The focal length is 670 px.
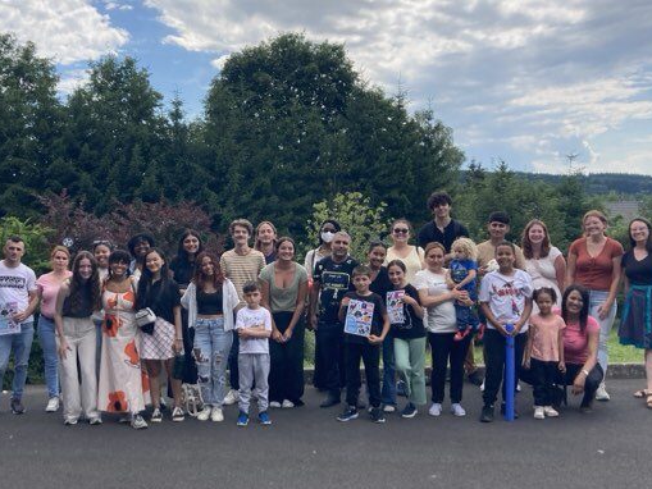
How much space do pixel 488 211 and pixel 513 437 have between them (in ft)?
57.8

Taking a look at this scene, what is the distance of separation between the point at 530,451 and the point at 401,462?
1.13 metres

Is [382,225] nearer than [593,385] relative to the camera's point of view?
No

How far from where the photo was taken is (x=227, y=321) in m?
6.60

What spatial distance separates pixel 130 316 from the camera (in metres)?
6.47

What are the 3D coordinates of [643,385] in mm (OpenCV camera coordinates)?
(3625, 1624, 8061)

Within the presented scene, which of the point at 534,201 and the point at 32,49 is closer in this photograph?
the point at 534,201

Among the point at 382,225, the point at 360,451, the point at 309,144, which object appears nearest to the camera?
the point at 360,451

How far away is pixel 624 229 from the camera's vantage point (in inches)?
1142

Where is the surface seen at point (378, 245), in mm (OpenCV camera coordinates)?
(523, 6, 6847)

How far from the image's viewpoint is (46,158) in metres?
25.0

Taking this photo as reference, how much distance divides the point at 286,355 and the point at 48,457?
262 cm

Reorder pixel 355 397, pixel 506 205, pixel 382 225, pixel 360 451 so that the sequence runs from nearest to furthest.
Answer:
pixel 360 451
pixel 355 397
pixel 382 225
pixel 506 205

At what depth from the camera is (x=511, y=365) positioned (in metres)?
6.65

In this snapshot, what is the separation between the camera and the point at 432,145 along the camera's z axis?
101ft

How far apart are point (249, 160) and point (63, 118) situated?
7411mm

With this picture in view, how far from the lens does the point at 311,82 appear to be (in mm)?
30124

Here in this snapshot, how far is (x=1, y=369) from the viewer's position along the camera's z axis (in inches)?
265

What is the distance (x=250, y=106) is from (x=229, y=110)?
157 cm

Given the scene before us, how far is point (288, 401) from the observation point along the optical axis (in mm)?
7165

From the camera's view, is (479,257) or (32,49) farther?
(32,49)

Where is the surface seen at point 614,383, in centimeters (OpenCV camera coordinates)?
(337, 163, 823)

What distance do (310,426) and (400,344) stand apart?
1207mm
